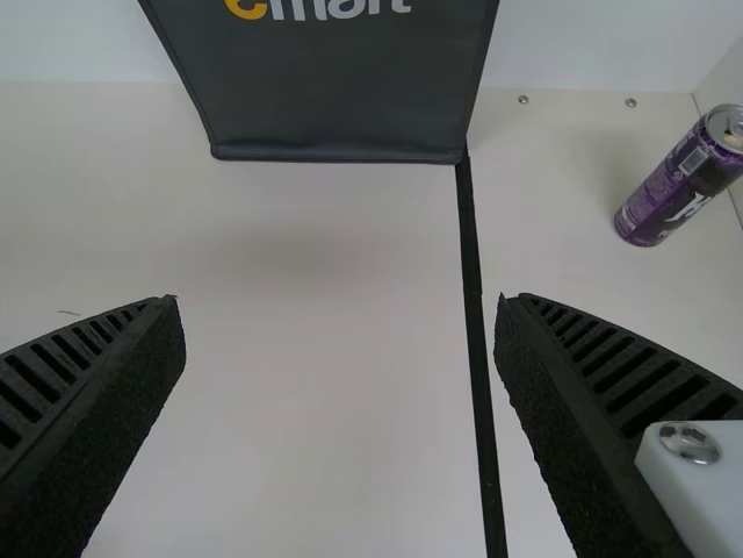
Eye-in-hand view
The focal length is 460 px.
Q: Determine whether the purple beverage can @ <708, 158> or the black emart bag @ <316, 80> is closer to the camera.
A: The purple beverage can is closer.
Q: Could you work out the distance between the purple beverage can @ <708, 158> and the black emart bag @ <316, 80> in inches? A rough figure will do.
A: Around 14 in, point to point.
